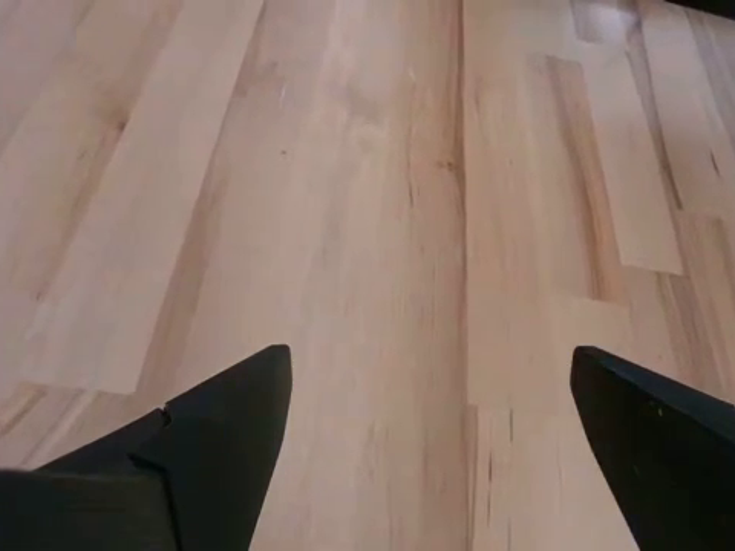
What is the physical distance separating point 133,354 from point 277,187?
106mm

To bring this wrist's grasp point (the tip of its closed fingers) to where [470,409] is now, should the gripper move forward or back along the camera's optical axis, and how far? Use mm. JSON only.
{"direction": "forward", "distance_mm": 112}

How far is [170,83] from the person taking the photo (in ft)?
0.926

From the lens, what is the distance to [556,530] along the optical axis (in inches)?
7.90

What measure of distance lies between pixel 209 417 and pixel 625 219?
28.9cm

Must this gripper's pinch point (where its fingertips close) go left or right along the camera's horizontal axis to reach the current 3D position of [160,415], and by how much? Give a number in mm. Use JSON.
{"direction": "left", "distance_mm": 46}

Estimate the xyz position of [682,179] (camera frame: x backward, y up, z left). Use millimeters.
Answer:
(-319, 64, -210)

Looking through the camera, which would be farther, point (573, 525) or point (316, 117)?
point (316, 117)

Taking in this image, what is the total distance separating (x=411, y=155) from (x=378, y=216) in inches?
1.94

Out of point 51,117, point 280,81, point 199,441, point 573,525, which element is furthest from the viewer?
point 280,81

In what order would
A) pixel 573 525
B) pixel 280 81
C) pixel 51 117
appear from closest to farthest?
pixel 573 525, pixel 51 117, pixel 280 81

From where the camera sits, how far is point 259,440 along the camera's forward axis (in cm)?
8.6

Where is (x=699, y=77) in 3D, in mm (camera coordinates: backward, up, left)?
(-381, 159, -265)

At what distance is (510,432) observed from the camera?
8.57 inches

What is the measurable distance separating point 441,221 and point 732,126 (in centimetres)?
26.5

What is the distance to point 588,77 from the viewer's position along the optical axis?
35.4cm

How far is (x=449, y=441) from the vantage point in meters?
0.211

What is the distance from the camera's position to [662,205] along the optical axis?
0.303 metres

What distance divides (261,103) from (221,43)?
0.053 meters

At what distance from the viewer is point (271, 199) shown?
0.839 feet

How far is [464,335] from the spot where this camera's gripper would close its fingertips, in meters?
0.133

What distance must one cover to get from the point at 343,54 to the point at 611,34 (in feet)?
0.749

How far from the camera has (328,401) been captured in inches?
8.33

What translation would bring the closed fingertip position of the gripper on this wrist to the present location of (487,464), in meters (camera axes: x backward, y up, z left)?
(-0.101, -0.062, -0.035)

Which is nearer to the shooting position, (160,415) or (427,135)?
(160,415)

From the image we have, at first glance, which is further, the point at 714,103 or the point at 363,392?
the point at 714,103

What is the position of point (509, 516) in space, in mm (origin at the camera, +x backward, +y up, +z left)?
(-200, -99, -58)
